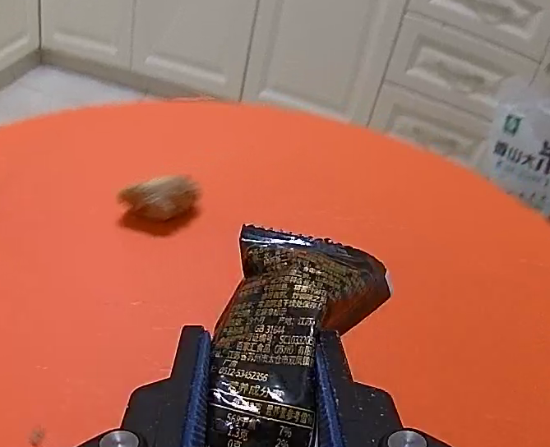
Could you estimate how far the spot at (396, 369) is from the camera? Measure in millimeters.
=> 255 millimeters.
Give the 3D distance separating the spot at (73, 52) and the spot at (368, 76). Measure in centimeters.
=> 103.1 centimeters.
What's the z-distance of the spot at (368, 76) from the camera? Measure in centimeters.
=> 146.2 centimeters.
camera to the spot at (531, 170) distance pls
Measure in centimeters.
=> 134.7 centimeters.
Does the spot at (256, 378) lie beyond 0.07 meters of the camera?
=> Yes.
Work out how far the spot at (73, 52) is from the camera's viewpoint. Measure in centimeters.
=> 169.2 centimeters.
